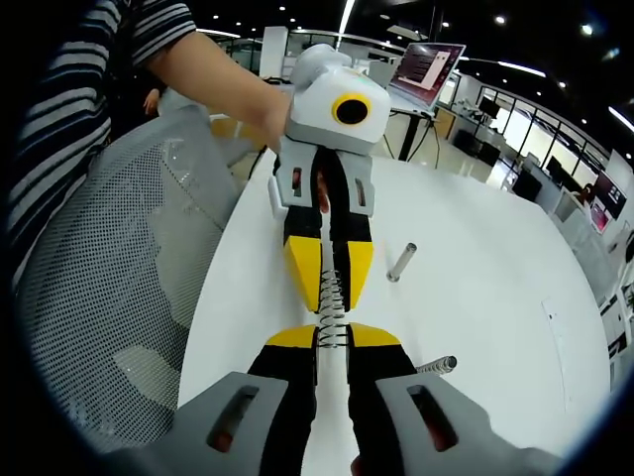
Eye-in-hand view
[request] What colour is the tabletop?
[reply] The tabletop is white.
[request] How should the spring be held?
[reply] Gently, without crushing its coils.
[request] Need depth of the spot at 494,224 from the camera.
[reply] It's 0.385 m away.
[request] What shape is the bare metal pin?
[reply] It is a short, straight cylinder.
